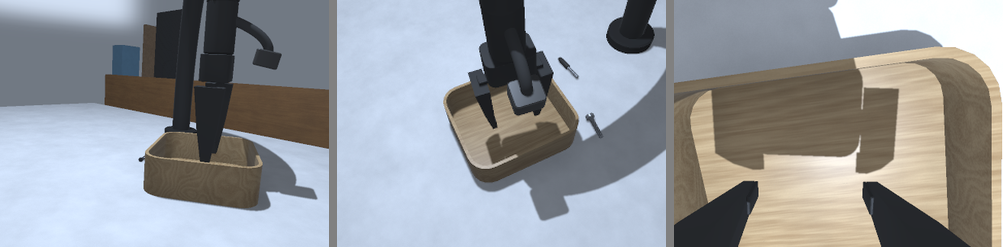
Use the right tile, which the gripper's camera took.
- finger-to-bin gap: 29 mm
